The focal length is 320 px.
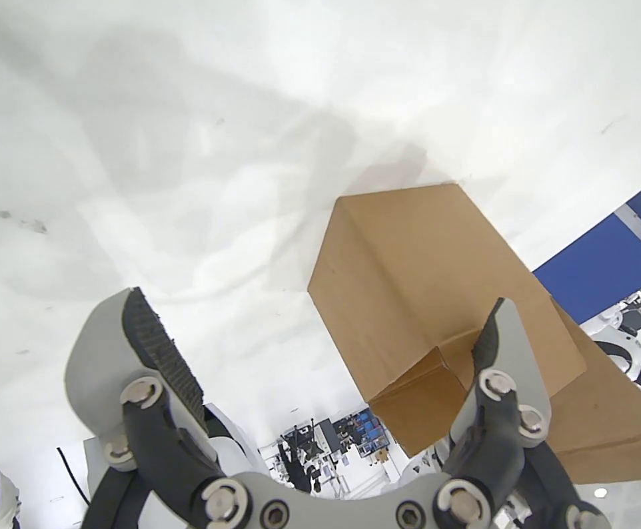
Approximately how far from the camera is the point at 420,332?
0.388 feet

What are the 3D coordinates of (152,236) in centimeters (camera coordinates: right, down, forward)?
(-6.1, -1.0, 12.0)

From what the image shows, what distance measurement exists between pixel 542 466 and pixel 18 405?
0.794 feet

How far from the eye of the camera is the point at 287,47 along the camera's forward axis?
89mm

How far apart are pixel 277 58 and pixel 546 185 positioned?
246mm

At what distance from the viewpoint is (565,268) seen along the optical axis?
898 mm

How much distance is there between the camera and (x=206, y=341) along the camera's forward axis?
0.673 ft

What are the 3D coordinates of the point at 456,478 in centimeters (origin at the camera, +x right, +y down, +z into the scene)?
(2.9, 4.5, 6.1)

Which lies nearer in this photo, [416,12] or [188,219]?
[416,12]

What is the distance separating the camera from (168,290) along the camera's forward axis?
148 millimetres

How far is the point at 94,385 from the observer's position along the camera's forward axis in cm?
8.1

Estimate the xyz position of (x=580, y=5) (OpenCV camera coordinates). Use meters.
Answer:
(0.100, -0.101, 0.116)

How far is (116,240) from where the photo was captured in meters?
0.114

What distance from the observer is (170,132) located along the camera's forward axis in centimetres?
9.4

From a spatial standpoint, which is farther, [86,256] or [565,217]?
[565,217]

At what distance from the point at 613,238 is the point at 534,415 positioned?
104.7 cm

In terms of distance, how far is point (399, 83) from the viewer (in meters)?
0.113

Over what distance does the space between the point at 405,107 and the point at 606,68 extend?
12.8 cm

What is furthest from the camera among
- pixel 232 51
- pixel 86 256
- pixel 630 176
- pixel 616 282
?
pixel 616 282

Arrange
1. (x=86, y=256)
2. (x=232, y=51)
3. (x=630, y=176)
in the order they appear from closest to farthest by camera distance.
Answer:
(x=232, y=51), (x=86, y=256), (x=630, y=176)

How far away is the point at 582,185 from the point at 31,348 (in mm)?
411

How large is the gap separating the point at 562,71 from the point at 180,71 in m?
0.165

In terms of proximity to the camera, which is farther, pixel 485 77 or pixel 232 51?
pixel 485 77
